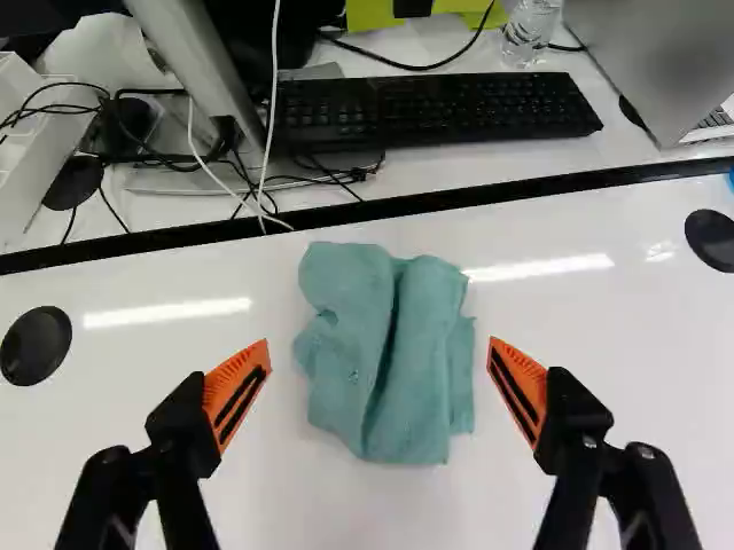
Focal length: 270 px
* **point column 623, row 279 camera depth (meters):** 0.319
* **the black keyboard @ column 437, row 108 observed depth (meters):** 0.360
* **the open laptop @ column 654, row 56 depth estimate (meters):** 0.340
* **farthest of point column 615, row 108 and point column 118, row 372:** point column 615, row 108
* **point column 115, row 105 camera distance (meters):** 0.357
* **point column 173, row 100 z-depth (meters):** 0.388
* **camera depth of point column 391, row 449 (meters):** 0.248
